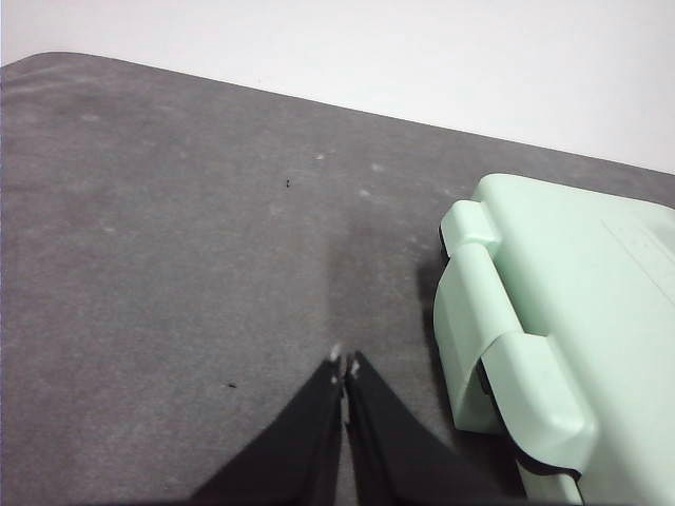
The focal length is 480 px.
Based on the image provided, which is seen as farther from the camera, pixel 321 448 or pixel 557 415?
pixel 557 415

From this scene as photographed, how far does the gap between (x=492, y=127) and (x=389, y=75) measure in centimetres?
17.3

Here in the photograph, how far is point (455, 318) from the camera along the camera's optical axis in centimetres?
26.0

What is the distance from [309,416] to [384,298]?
254 mm

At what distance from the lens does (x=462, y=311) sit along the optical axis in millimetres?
251

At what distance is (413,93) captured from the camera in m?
0.687

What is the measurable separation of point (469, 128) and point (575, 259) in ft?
1.647

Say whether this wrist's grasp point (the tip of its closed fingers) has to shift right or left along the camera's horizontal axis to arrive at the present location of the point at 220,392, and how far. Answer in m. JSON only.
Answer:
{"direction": "left", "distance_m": 0.065}

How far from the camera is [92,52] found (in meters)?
0.653

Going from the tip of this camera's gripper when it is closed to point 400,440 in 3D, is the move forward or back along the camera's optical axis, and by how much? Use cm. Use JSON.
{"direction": "back", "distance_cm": 4.4}

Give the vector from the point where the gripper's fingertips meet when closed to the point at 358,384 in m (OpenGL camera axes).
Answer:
(0.002, 0.002, 0.023)

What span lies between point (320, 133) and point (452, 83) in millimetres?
225

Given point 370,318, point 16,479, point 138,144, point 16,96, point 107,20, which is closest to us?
point 16,479

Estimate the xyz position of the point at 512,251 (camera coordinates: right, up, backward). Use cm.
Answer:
(9.2, 0.1, -26.6)

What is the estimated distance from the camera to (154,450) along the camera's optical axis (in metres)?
0.215

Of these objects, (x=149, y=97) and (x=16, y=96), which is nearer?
(x=16, y=96)

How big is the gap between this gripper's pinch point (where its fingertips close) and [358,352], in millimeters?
171

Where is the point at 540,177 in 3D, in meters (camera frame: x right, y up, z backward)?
(0.249, 0.097, -0.615)

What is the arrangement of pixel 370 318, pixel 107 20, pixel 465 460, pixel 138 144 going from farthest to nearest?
1. pixel 107 20
2. pixel 138 144
3. pixel 370 318
4. pixel 465 460

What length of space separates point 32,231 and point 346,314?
0.708 ft

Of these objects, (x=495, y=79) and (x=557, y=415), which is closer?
(x=557, y=415)

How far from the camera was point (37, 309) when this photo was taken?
0.873ft

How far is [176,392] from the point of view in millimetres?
241

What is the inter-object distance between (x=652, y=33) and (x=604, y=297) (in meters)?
0.592

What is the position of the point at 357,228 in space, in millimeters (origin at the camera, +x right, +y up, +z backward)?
(10, 22, -414)

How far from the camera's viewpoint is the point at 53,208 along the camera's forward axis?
1.133 ft

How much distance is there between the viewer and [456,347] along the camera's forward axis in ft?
0.833
